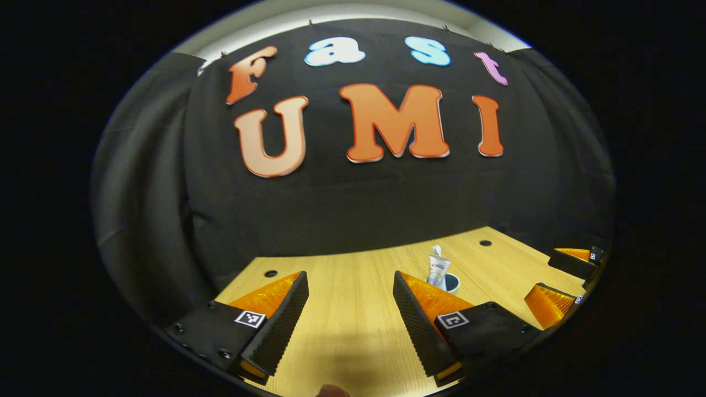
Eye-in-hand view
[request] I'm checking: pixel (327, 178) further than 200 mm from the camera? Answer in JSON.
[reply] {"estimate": true}
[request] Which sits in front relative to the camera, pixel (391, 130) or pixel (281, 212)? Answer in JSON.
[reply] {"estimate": "pixel (391, 130)"}
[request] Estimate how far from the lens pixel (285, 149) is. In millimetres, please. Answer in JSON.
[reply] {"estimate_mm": 437}
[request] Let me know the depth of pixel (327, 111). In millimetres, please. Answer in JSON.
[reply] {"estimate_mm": 411}
